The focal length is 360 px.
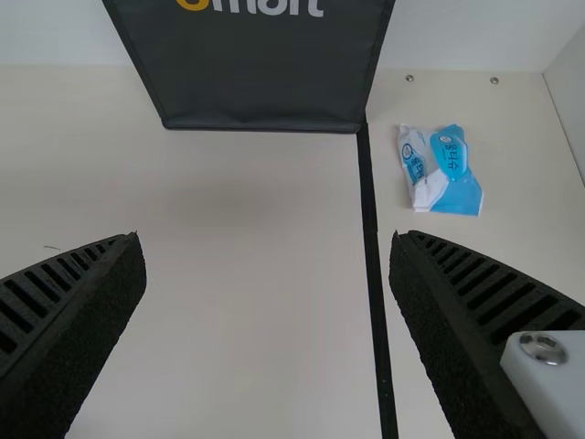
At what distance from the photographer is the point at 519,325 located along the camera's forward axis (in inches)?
2.84

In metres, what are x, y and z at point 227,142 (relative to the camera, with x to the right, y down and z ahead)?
(-0.098, -0.113, 0.530)

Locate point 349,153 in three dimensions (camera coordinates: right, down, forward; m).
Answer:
(0.082, -0.096, 0.525)

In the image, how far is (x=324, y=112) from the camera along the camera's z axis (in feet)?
1.666

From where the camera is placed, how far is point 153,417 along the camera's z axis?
37.8 cm

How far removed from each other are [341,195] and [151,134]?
0.296 meters

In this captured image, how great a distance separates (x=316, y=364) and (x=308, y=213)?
0.189 metres

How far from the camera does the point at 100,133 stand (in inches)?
21.05

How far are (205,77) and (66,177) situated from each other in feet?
0.806

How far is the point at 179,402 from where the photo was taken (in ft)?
1.260

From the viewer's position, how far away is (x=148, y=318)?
42.1 cm

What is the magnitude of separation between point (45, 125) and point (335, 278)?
48.9cm

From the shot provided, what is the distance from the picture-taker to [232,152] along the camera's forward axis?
1.717 ft

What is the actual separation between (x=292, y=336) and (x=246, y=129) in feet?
0.994

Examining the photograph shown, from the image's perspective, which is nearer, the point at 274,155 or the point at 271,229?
the point at 271,229

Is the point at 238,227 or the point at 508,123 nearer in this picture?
the point at 238,227

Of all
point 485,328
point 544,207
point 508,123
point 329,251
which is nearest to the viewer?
point 485,328

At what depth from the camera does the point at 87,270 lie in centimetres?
9.3

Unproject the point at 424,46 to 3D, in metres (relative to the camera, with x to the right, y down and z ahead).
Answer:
(0.208, -0.273, 0.563)

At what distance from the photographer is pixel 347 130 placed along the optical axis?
20.99 inches

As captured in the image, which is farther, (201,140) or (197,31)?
(201,140)

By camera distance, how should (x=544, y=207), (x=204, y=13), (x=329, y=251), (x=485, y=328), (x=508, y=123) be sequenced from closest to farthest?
1. (x=485, y=328)
2. (x=204, y=13)
3. (x=329, y=251)
4. (x=544, y=207)
5. (x=508, y=123)

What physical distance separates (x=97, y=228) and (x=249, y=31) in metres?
0.312
